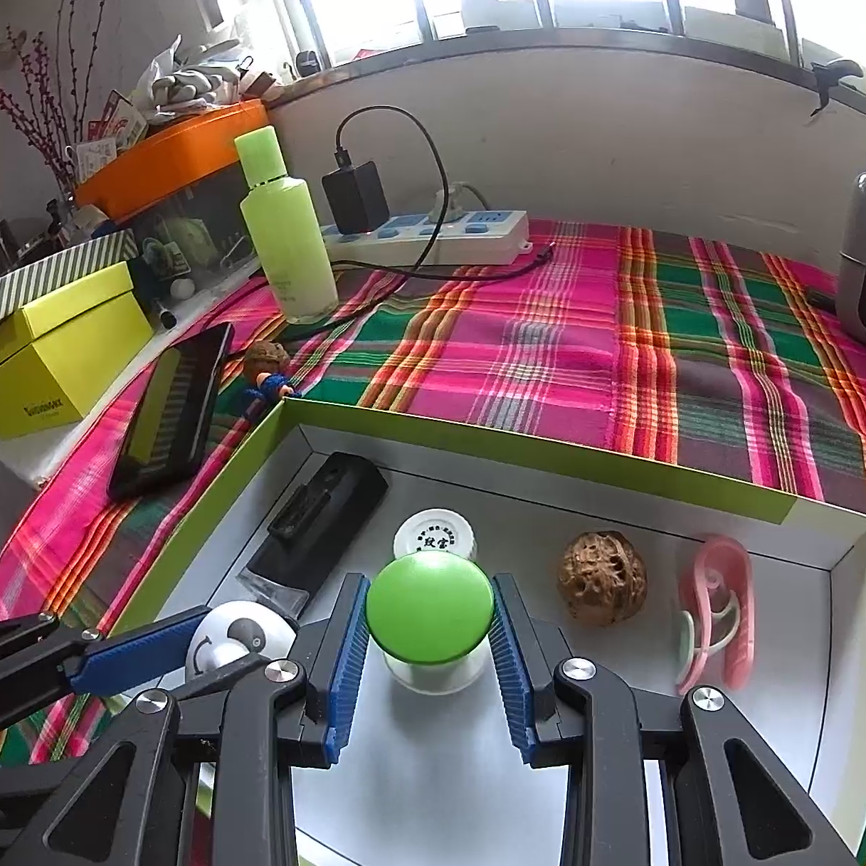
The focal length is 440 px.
[request] If a sideways scanning beam hits the walnut after the white round jar at x=436, y=538, is it travelling toward the right or left? Return JSON.
[reply] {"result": "right"}
[request] Someone directly in front of the camera, looking back at it, wants to face the shallow box at x=570, y=460. Should they turn left or right? Return JSON.
[reply] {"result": "left"}
[request] Leave the rightmost of the two items and take the other. Which one gets taken, the white round jar at x=436, y=538 or the walnut? Return JSON.
[reply] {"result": "the white round jar"}
[request] With x set to the green-capped jar at x=431, y=605's center column, would img[:, :x] contain the pink clip's center? Return JSON.
[reply] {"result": "no"}
